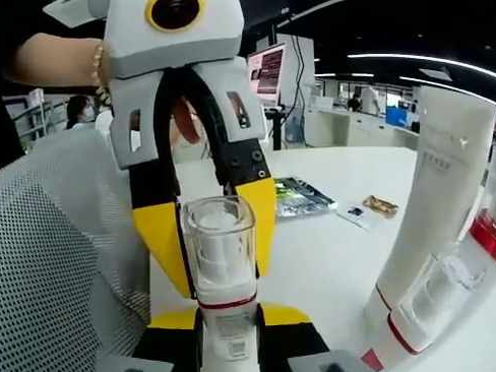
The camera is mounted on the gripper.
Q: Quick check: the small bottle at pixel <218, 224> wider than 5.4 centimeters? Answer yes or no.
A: No
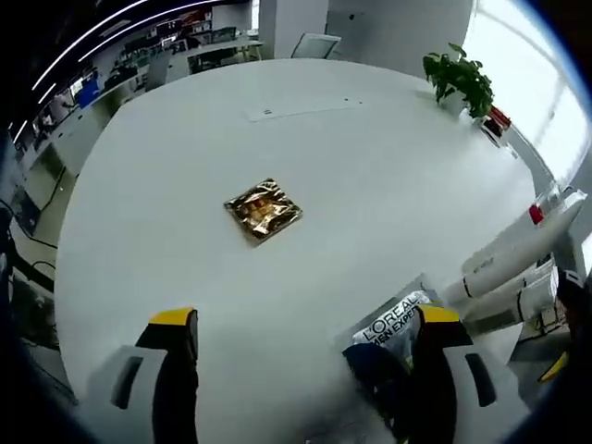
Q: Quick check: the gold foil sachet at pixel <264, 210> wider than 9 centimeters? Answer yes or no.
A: No
